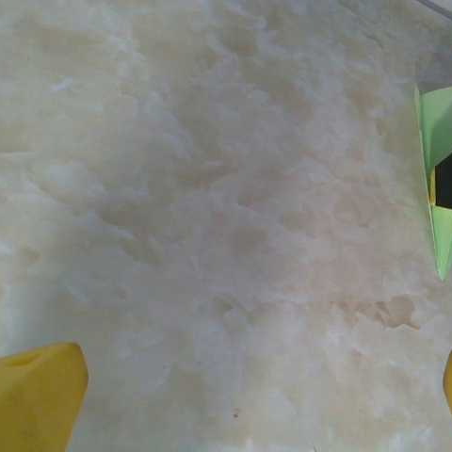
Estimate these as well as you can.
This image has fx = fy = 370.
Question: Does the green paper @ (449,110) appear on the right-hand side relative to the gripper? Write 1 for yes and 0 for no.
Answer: 1

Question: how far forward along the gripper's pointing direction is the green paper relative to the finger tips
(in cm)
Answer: For the fingertips to be even with the green paper, the arm must advance 32.4 cm.

